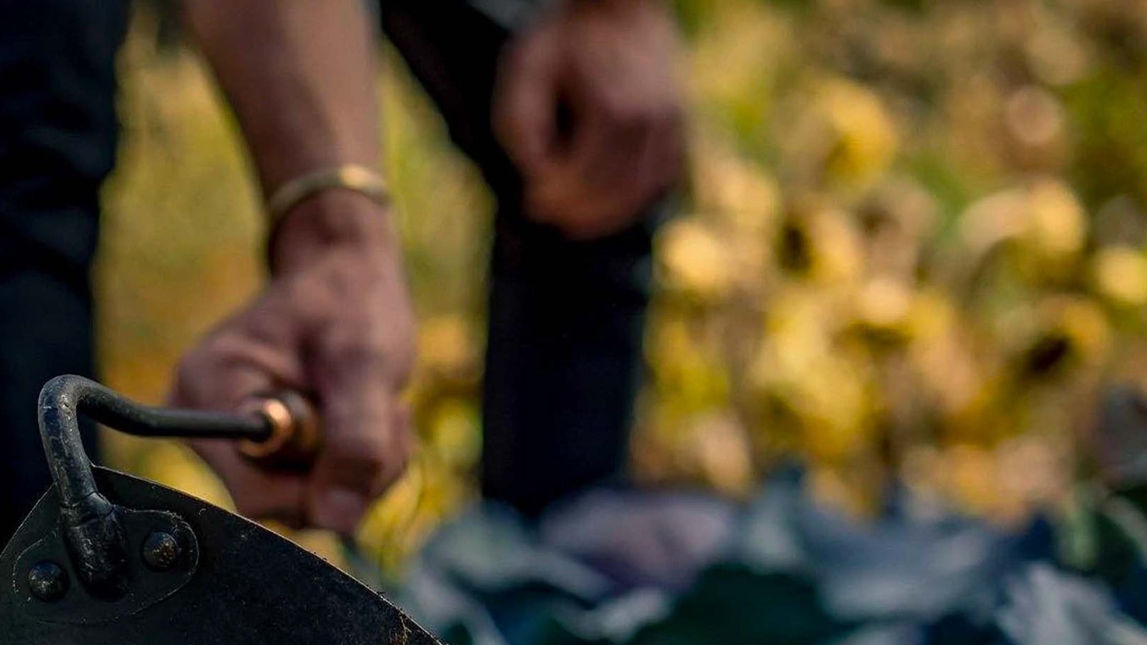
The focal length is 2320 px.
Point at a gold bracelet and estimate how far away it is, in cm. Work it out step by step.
Location: (320, 184)
Endpoints: (265, 208), (378, 175)
Size in pixels = √((378 − 265)² + (208 − 175)²) = 118 px
Actual size ≈ 6.0 cm
Distance from the camera = focal length × actual size / size in pixels = 2320 × 6.0 / 118 = 118.0 cm
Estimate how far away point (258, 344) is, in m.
1.142
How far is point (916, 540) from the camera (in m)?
1.596
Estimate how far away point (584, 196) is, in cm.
163.2
